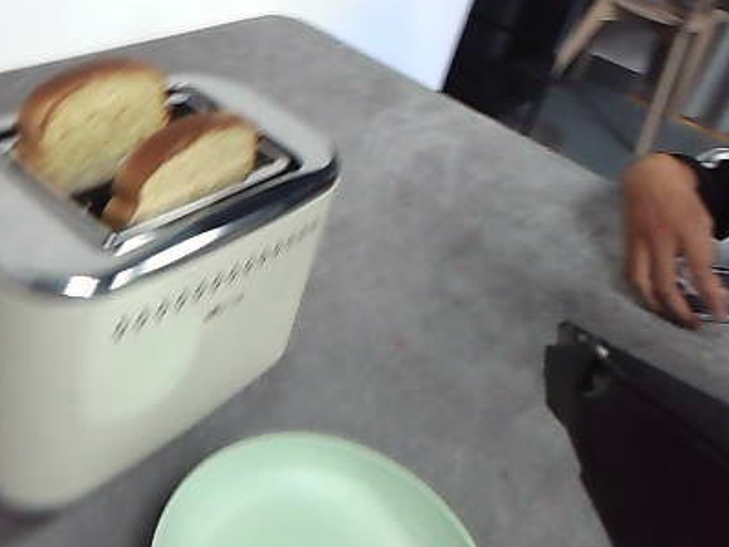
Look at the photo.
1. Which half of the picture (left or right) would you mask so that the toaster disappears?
left
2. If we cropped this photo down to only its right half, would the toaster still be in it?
no
